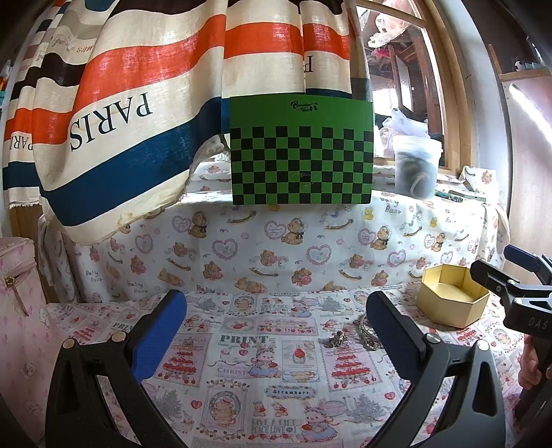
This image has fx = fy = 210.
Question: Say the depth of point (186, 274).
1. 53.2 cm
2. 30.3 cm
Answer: 2. 30.3 cm

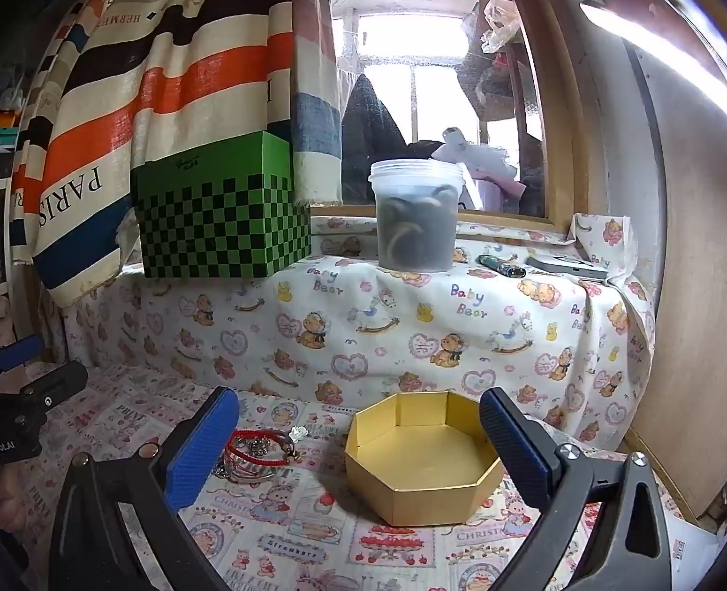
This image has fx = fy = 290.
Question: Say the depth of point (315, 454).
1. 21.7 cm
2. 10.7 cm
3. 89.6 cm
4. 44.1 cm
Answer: 1. 21.7 cm

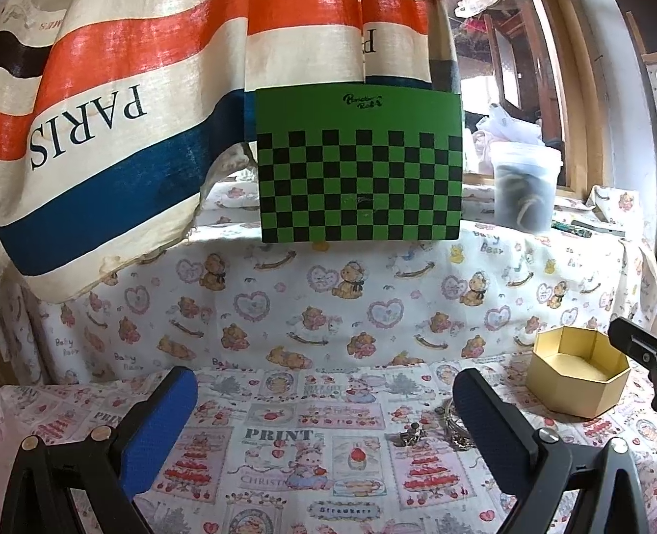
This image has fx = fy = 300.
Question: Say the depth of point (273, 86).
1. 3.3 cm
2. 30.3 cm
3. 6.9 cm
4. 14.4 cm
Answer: 2. 30.3 cm

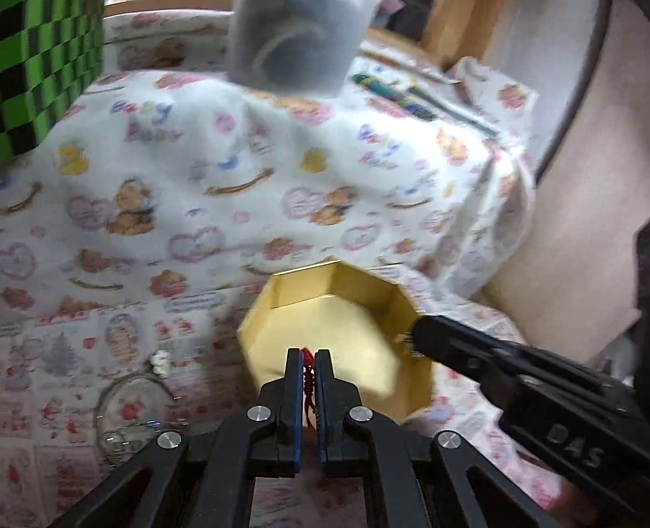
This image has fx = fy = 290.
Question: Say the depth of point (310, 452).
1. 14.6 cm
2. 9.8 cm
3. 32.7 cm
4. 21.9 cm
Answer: 1. 14.6 cm

